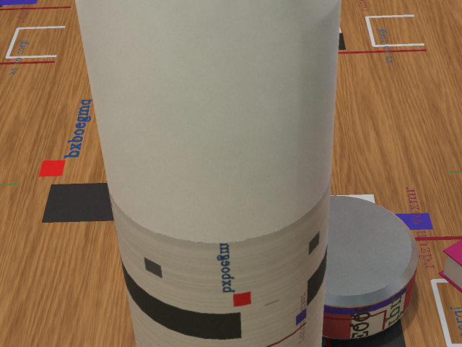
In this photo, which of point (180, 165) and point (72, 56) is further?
point (72, 56)

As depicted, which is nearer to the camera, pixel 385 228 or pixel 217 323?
pixel 217 323

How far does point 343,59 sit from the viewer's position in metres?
0.655

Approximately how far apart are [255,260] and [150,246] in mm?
39

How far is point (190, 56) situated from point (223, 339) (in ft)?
0.429

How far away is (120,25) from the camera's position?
0.797ft

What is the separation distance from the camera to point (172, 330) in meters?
0.327

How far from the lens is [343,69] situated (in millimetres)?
645

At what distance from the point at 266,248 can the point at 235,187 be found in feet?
0.111

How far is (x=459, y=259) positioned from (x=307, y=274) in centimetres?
17.1

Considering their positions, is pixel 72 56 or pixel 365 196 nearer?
pixel 365 196

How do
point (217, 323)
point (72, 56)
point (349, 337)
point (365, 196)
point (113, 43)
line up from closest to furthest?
point (113, 43)
point (217, 323)
point (349, 337)
point (365, 196)
point (72, 56)

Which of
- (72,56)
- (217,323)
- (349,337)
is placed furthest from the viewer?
(72,56)

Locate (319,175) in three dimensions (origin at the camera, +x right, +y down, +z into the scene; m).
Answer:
(0.032, 0.001, 0.294)

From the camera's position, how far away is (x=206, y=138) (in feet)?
0.843

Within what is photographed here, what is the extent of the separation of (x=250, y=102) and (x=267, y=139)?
0.057ft

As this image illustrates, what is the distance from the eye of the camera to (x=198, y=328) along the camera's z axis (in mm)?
320

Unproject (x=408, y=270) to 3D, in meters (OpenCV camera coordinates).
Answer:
(0.095, 0.051, 0.436)

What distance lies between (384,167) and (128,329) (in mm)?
209

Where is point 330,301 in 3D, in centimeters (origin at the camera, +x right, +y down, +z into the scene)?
(5.2, 6.6, 42.3)

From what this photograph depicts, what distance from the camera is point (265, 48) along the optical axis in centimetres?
24.0

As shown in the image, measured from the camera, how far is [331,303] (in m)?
0.423

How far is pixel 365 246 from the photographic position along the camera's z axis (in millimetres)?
449
